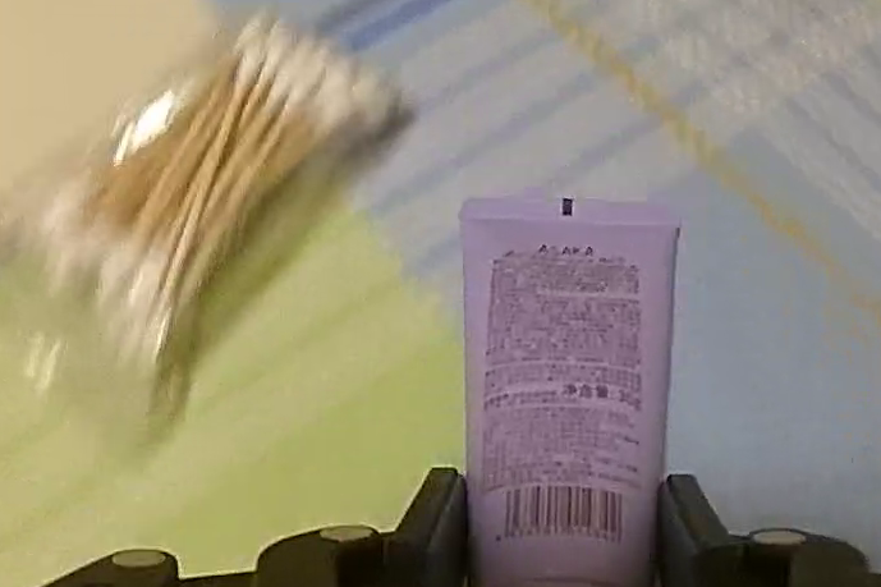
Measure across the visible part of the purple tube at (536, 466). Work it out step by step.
Physical size ≈ 2.6 cm
Edges: (467, 468), (663, 465)
Size in pixels = sqrt((663 - 467)^2 + (468 - 465)^2) = 196 px
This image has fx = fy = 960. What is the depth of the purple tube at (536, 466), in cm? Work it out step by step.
Distance from the camera = focal length * physical size / size in pixels = 960 * 2.6 / 196 = 12.7 cm
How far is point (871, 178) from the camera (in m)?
0.21
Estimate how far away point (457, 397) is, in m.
0.18
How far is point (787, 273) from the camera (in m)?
0.20
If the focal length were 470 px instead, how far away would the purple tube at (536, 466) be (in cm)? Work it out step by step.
Distance from the camera = focal length * physical size / size in pixels = 470 * 2.6 / 196 = 6.2 cm
